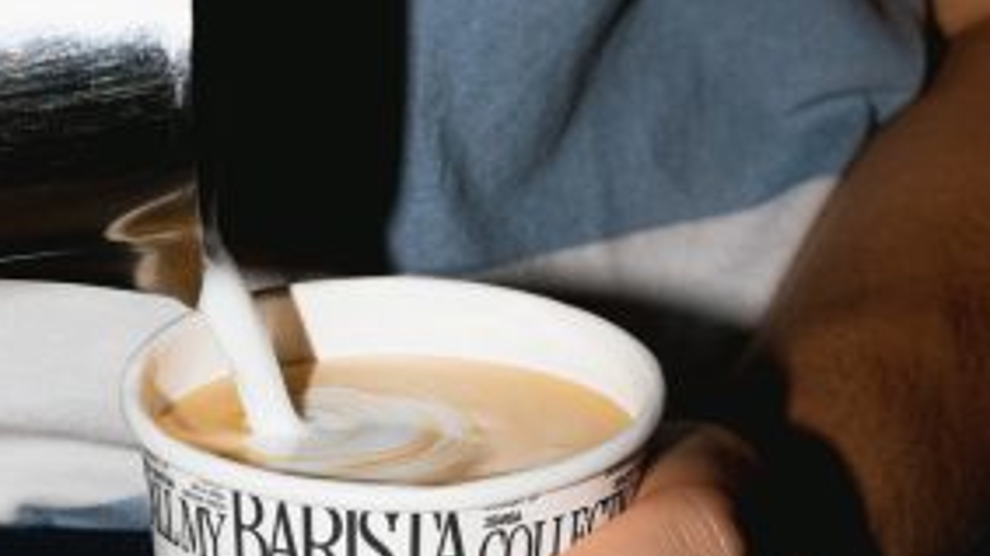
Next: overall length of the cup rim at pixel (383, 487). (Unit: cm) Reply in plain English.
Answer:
Probably 7.7 cm.
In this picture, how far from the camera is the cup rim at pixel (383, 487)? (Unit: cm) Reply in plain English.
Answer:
Estimated at 52.5 cm.
